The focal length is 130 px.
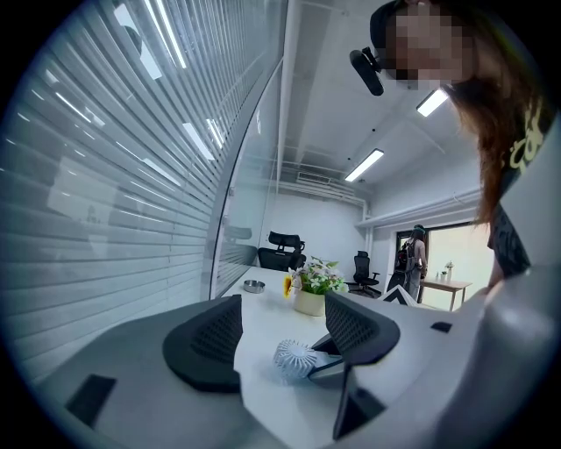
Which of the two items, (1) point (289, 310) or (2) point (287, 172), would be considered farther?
(2) point (287, 172)

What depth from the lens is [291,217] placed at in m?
3.944

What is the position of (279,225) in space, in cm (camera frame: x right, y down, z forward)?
(-5.5, 0.9, 386.9)

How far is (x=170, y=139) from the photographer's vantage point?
15.9 centimetres

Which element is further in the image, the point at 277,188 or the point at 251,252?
the point at 277,188

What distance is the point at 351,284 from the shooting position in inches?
147.20

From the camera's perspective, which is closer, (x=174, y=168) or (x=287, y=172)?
(x=174, y=168)

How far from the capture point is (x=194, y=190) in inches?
10.42

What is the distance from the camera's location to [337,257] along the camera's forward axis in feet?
12.645

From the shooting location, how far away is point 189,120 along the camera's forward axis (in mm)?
184

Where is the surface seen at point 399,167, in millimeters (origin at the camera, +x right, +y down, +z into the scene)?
(2952, -1442, 2504)

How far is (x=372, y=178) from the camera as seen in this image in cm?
327.4

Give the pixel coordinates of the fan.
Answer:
[294, 359]

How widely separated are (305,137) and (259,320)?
315.5cm

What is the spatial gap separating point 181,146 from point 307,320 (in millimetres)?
553

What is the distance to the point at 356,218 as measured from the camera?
409.0 centimetres

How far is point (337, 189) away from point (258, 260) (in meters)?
3.333

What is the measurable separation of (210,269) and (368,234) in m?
4.664
